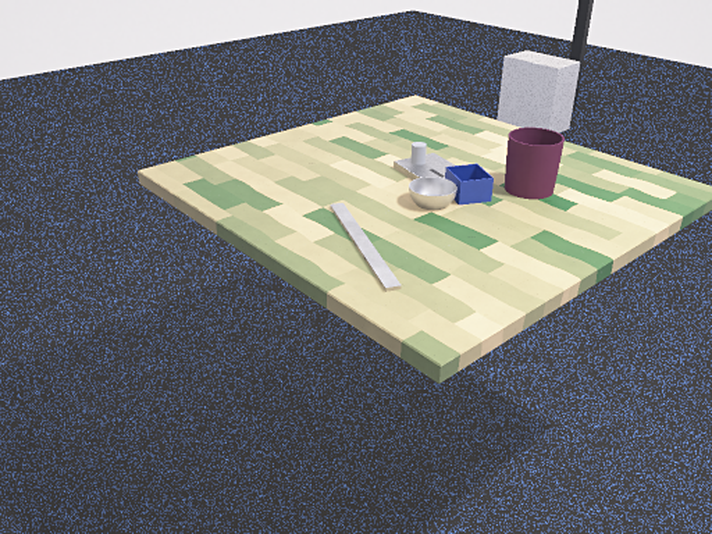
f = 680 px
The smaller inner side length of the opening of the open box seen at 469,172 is 58 millimetres.
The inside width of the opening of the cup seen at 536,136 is 91 millimetres.
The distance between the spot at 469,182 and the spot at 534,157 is 121 millimetres.
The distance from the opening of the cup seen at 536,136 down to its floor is 97 millimetres.
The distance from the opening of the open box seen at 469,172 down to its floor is 43 millimetres.
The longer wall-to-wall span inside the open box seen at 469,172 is 67 millimetres.
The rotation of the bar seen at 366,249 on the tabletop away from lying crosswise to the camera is 72°.
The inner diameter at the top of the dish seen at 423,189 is 82 millimetres.
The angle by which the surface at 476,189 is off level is 90°.
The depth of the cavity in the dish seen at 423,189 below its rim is 29 millimetres.
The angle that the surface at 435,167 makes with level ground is 1°.
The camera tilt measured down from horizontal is 31°.
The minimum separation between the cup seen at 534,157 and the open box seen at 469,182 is 43 millimetres.
